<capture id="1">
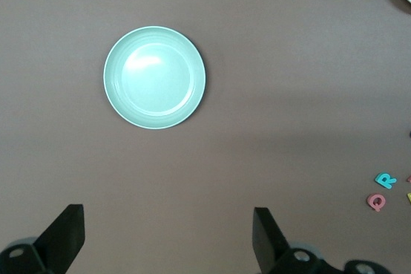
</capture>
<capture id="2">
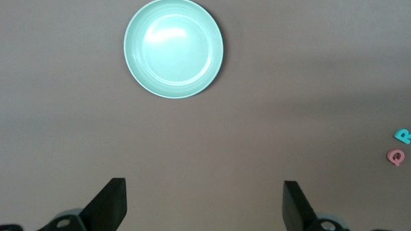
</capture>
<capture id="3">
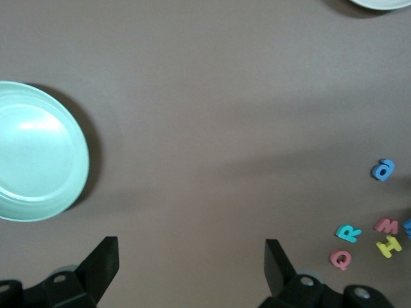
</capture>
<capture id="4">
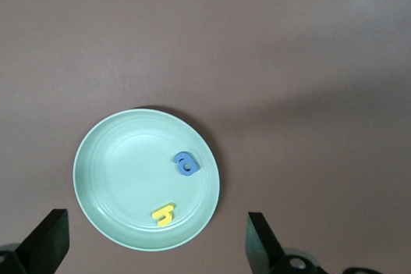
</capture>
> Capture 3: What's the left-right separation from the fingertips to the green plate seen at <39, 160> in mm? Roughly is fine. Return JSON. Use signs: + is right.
{"right_mm": -241}
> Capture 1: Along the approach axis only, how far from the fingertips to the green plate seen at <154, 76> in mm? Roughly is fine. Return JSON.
{"result_mm": 427}
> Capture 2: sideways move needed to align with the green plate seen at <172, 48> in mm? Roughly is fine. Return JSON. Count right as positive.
{"right_mm": -91}
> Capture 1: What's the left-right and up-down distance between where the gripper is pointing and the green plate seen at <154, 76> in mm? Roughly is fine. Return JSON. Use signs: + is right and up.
{"right_mm": -55, "up_mm": 97}
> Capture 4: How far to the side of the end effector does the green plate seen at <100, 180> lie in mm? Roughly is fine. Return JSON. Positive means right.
{"right_mm": -99}
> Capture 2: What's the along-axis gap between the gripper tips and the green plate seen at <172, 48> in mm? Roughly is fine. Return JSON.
{"result_mm": 401}
